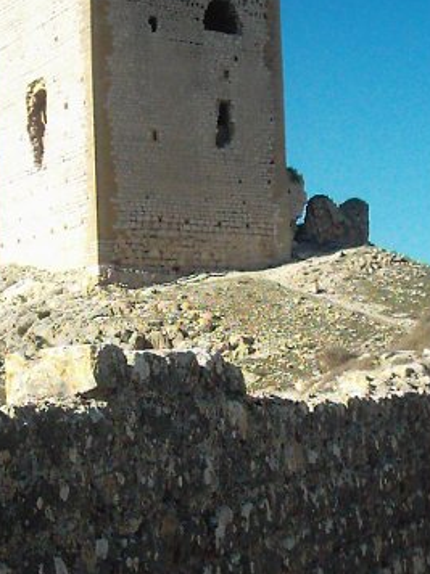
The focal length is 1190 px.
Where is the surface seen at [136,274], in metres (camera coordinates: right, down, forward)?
(-1.46, -0.23, 22.20)

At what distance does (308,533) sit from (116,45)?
18.1 meters

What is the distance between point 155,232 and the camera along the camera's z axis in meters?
22.6

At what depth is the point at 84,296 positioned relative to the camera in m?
21.5

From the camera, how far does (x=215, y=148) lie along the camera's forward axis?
77.2ft

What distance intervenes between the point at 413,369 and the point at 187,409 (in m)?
3.54

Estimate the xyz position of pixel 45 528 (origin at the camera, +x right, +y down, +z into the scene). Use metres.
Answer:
(-0.50, 0.71, 3.50)

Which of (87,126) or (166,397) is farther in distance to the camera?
(87,126)

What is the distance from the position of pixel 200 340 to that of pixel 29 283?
516cm

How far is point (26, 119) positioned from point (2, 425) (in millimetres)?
21018

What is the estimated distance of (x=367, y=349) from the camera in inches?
686

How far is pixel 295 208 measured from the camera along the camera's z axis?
26.8 meters

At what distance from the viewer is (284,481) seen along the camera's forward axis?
509cm

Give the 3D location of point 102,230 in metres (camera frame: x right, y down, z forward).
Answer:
(-2.05, -1.02, 21.89)

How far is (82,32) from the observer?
72.8ft

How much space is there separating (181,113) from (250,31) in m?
2.46

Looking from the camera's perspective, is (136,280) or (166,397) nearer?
(166,397)

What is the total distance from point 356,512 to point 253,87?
1901cm

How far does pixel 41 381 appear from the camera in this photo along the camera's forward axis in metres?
4.07

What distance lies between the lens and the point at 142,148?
22.5 m

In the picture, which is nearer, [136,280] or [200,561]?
[200,561]
